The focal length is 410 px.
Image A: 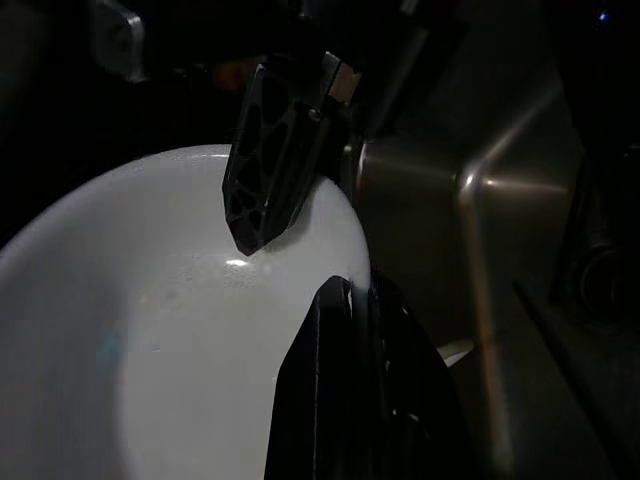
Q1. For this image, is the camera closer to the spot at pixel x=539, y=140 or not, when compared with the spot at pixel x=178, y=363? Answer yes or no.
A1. no

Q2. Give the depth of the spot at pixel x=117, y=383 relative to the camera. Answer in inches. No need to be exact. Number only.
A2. 6

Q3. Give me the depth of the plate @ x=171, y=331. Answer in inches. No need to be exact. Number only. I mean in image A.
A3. 6

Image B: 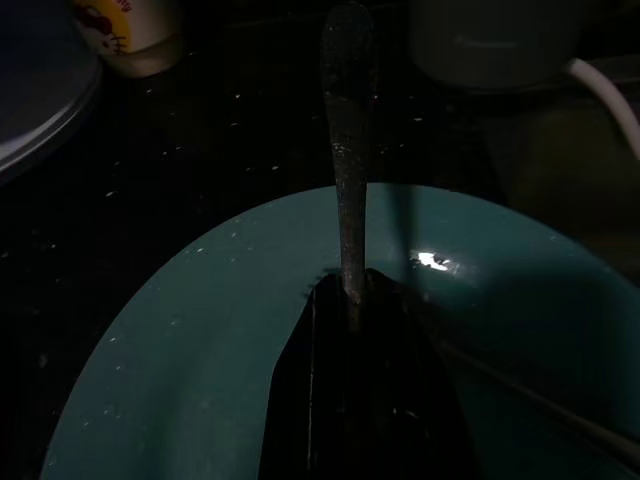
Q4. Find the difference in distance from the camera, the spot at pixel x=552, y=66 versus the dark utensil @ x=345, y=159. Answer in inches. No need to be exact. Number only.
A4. 6

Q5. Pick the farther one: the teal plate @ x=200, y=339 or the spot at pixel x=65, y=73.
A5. spot at pixel x=65, y=73

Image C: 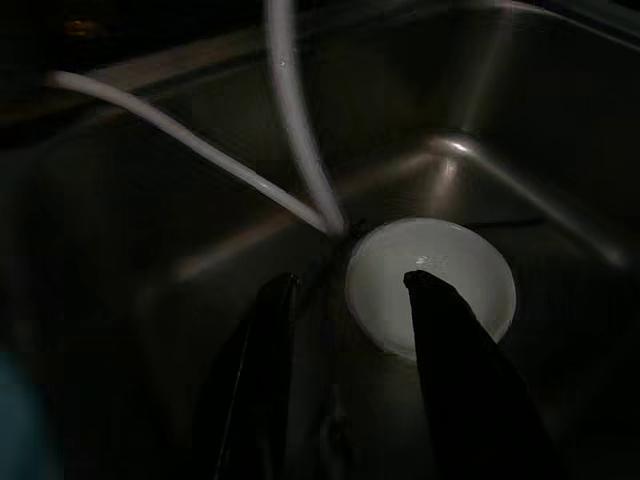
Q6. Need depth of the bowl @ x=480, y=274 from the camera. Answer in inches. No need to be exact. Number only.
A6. 15

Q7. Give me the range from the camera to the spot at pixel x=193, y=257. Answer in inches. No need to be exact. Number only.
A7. 15

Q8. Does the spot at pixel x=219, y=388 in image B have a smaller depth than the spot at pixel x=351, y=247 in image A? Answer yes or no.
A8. no

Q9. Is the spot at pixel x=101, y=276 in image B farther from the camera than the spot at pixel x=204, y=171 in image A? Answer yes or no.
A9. yes

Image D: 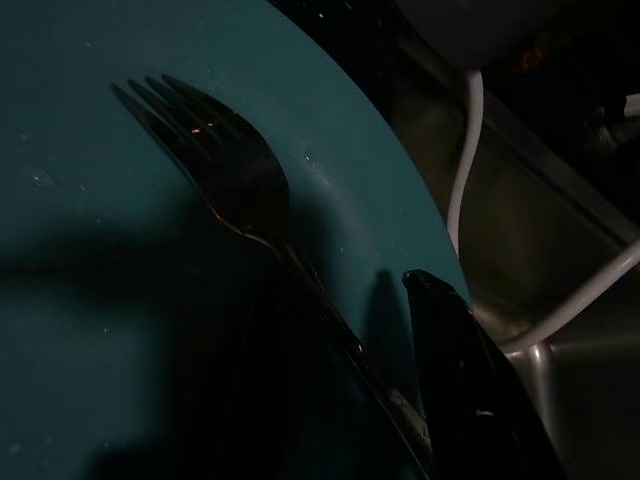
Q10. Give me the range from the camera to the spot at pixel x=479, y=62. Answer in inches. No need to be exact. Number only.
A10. 9

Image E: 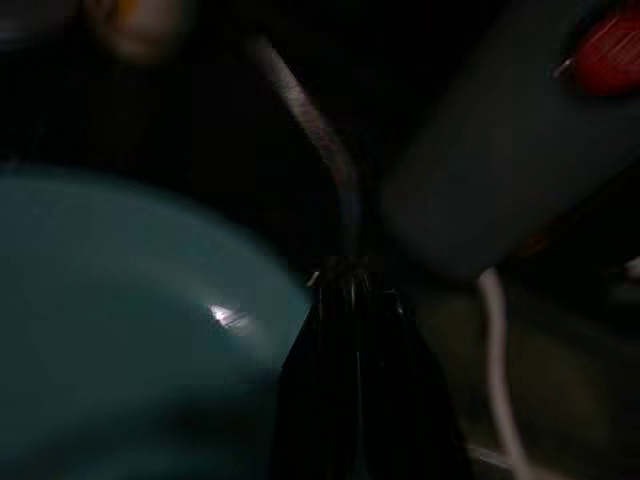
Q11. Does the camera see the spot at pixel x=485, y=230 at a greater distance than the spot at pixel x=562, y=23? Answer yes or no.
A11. yes

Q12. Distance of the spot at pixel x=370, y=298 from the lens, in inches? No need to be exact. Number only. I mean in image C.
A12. 14

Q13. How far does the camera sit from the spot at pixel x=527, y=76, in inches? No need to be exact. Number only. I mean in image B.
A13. 9

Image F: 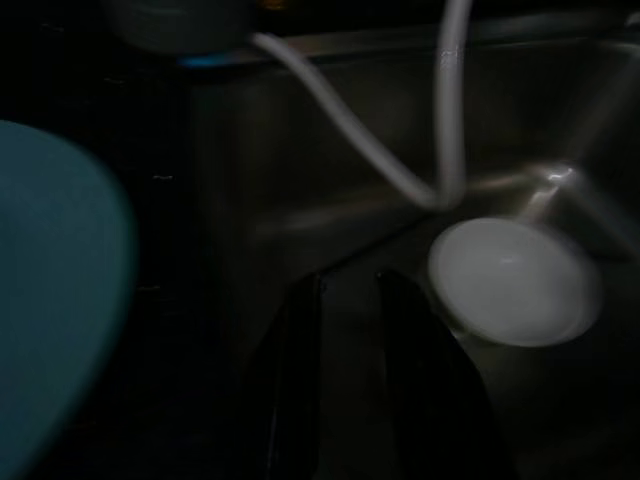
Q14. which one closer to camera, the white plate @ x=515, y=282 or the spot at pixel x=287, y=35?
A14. spot at pixel x=287, y=35

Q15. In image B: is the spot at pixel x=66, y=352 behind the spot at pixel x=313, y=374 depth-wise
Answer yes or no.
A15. yes

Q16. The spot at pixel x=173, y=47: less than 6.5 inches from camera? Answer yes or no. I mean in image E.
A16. no

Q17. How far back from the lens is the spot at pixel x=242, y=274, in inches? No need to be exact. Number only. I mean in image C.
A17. 15

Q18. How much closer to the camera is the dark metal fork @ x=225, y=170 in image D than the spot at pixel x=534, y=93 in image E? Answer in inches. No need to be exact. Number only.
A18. 4

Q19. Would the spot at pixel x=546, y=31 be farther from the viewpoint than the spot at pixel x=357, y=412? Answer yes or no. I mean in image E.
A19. yes

